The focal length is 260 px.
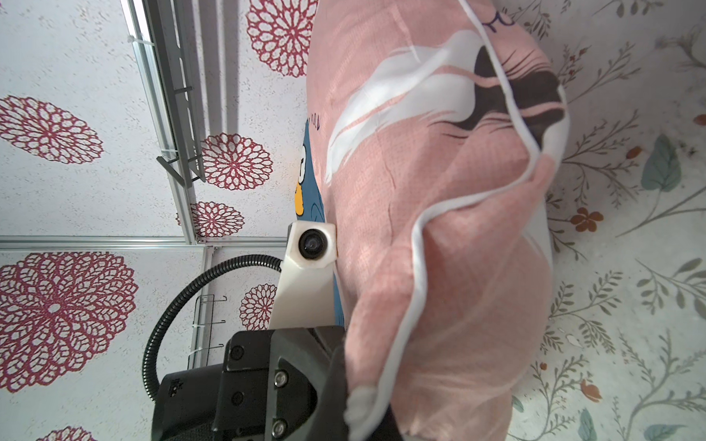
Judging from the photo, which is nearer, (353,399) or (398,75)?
(353,399)

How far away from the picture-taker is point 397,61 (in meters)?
0.172

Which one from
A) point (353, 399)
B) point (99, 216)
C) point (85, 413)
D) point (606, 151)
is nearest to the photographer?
point (353, 399)

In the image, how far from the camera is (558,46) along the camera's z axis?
21.6 centimetres

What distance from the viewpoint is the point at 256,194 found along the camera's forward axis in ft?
2.828

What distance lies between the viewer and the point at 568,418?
0.206 metres

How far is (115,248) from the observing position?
0.897 meters

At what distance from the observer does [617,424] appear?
17.9 cm

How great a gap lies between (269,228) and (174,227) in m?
0.313

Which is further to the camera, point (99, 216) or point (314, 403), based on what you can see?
point (99, 216)

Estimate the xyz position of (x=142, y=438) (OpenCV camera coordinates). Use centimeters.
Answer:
(-54.7, 52.8, 69.0)

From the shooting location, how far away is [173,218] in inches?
34.24

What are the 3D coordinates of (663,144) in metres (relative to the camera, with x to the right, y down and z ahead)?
(0.193, -0.044, 0.160)

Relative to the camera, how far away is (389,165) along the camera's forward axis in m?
0.140

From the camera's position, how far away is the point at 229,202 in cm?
87.2

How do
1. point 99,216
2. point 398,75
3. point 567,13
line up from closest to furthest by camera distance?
point 398,75 < point 567,13 < point 99,216

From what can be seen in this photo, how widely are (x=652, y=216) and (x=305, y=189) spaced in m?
0.598

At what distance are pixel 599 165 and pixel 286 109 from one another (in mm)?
606

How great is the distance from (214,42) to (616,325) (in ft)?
2.214

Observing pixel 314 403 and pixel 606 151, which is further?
pixel 606 151

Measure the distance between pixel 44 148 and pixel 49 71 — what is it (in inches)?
8.26

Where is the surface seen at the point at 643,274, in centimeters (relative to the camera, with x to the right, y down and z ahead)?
(18.7, 3.2, 16.8)

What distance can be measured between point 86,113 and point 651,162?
866 mm
